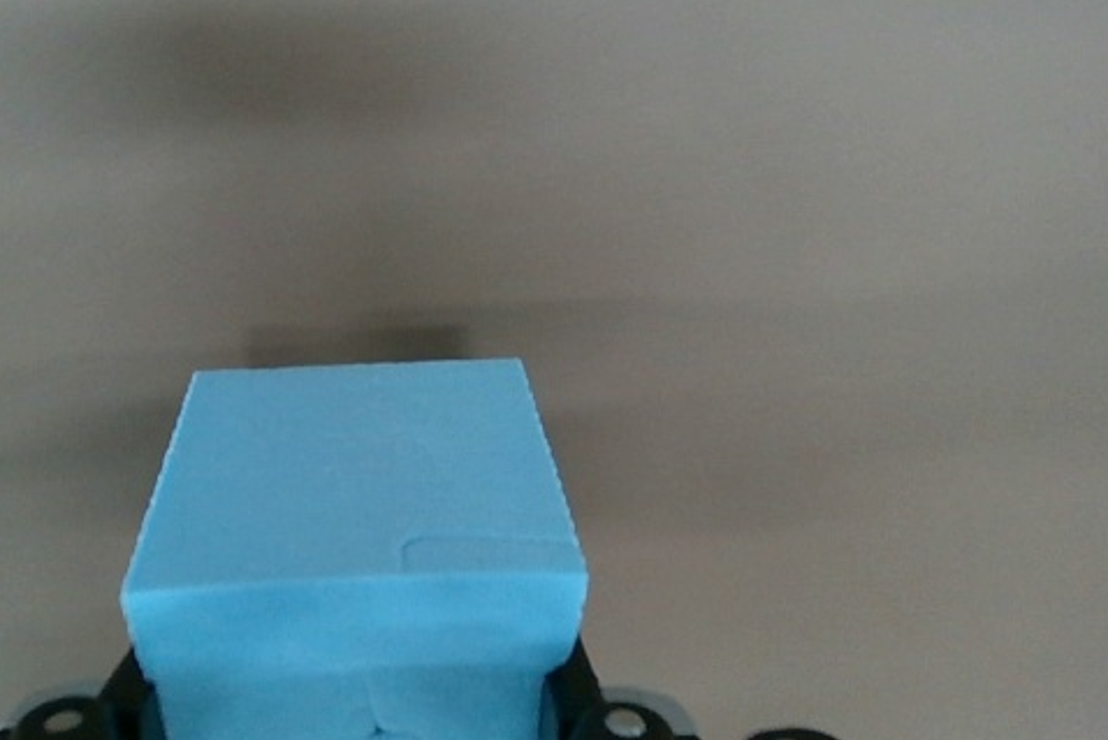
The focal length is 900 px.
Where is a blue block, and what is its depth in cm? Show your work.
Pixel: (355, 588)
Endpoints: (124, 600), (582, 600)
Size in pixels = 582 − 124 = 458 px
True size ≈ 6.2 cm
Distance = focal length × true size / size in pixels = 900 × 6.2 / 458 = 12.2 cm
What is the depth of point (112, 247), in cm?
19.4
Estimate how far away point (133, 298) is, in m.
0.199
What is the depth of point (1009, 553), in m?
0.248
